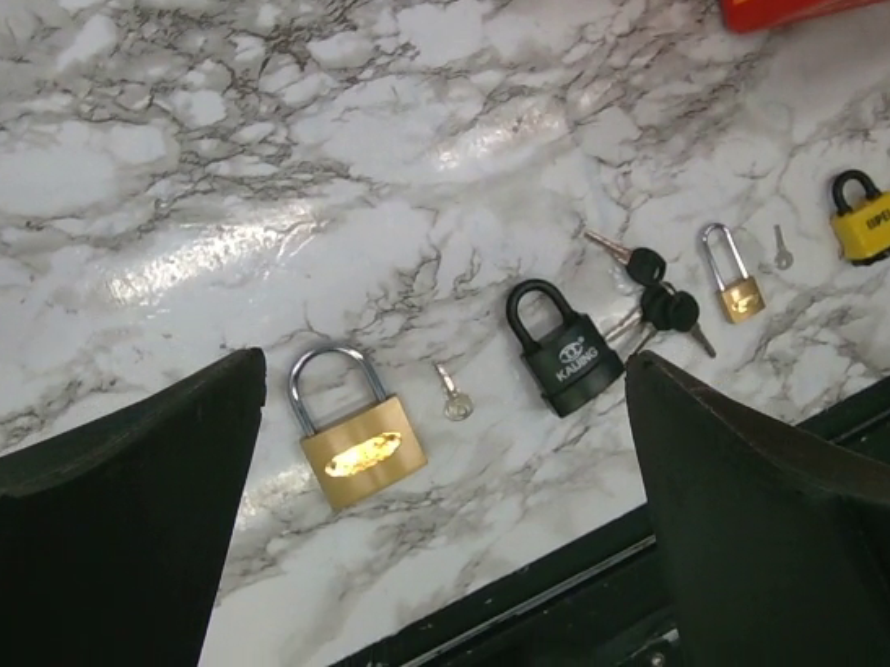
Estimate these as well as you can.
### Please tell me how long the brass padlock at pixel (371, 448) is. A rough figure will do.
It's 0.10 m long.

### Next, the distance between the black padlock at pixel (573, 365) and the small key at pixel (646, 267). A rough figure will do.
Approximately 0.09 m.

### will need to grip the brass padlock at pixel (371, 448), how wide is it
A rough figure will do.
I'd estimate 0.06 m.

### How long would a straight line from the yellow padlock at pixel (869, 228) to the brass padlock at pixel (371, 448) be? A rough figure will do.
They're about 0.39 m apart.

